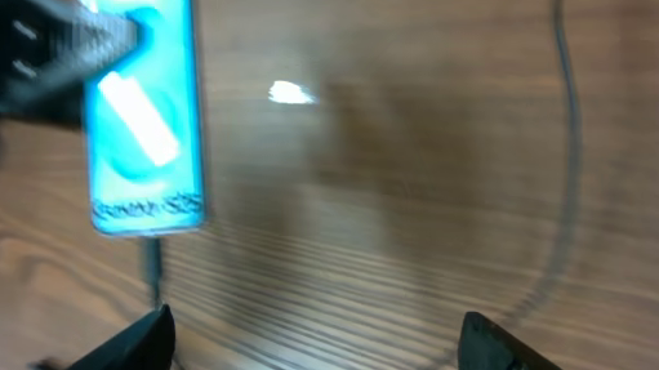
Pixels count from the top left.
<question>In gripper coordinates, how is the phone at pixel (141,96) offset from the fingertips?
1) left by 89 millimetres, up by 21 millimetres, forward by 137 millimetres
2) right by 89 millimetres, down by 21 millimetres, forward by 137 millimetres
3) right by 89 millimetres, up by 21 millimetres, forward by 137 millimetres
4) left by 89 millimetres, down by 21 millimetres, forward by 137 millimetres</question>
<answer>1) left by 89 millimetres, up by 21 millimetres, forward by 137 millimetres</answer>
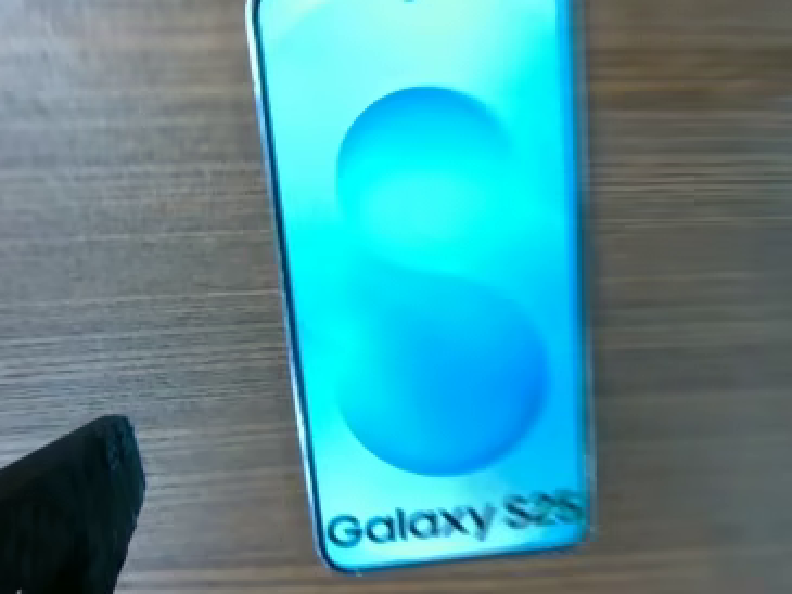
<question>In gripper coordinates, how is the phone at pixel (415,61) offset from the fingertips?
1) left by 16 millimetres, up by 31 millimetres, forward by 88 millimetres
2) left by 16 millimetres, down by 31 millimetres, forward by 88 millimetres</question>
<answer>1) left by 16 millimetres, up by 31 millimetres, forward by 88 millimetres</answer>
